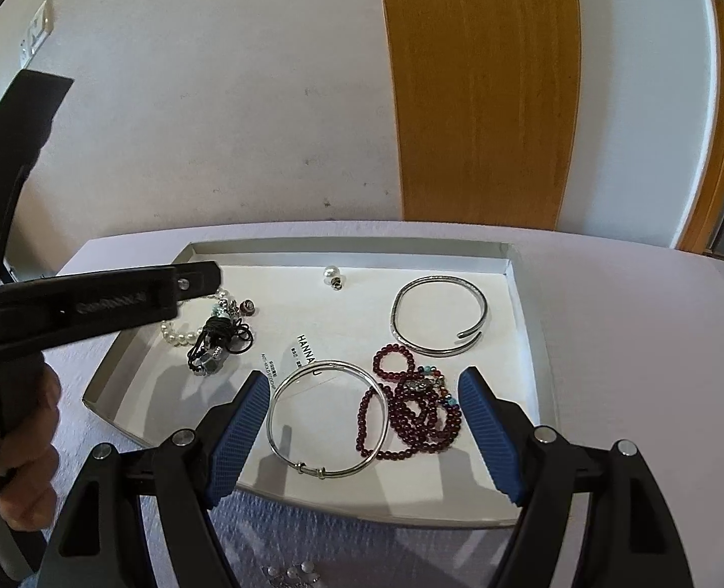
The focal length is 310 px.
From the viewpoint of this photo, pixel (114,261) is 34.2 cm away.
Of pixel (453,287) and pixel (507,369), the lower depth value goes to pixel (507,369).
Ranking pixel (250,509) and pixel (478,353) by depth, the farther comes out as pixel (478,353).
The range from the camera to pixel (362,382) is 18.0 cm.
The distance from the camera to pixel (508,66) is 17.6 cm.
The segment joining pixel (508,66) and pixel (362,382) has a length of 26.2 cm.
